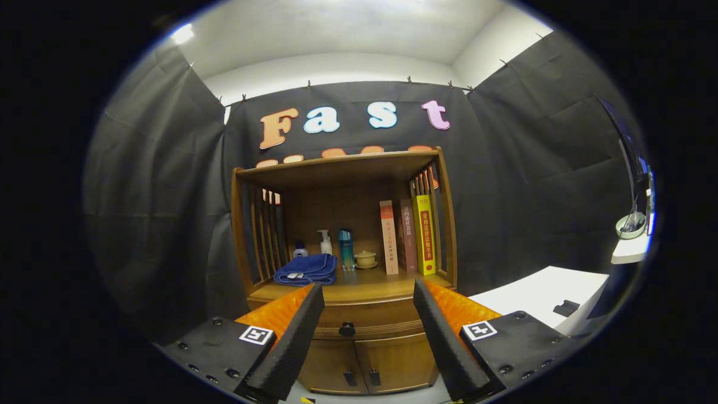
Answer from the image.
> Measure the straight-line distance from the shut drawer at (359, 324) to the surface at (311, 248). I need it in centimeters. Reply in plain English.
The surface at (311, 248) lies at a distance from the shut drawer at (359, 324) of about 46.7 centimetres.
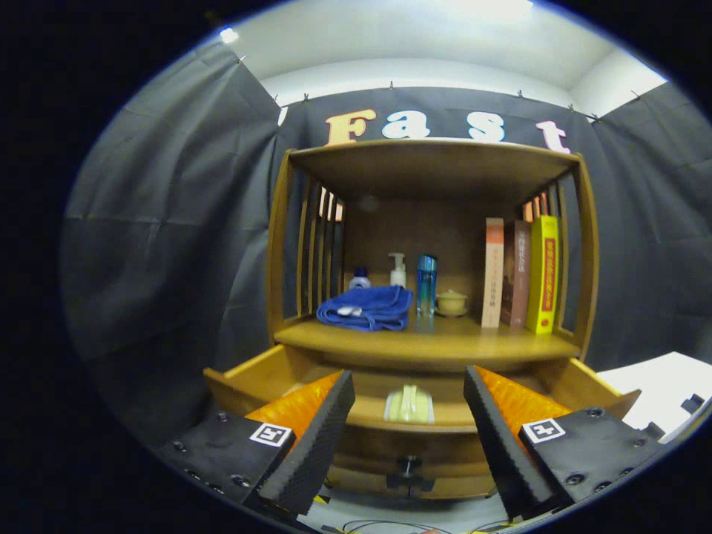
> Measure the straight-line distance from the blue folded cloth at (366, 308) to the surface at (537, 133). I need it in centimeters. Reply in plain English.
The surface at (537, 133) lies at a distance from the blue folded cloth at (366, 308) of about 148.2 centimetres.
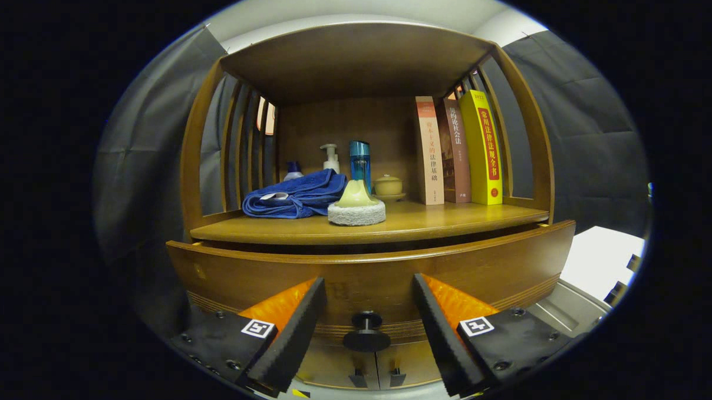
> Measure the straight-line distance from the surface at (427, 192) to the surface at (470, 193). I need it in centimeters. Reply in plain English.
The surface at (470, 193) lies at a distance from the surface at (427, 192) of about 10.1 centimetres.
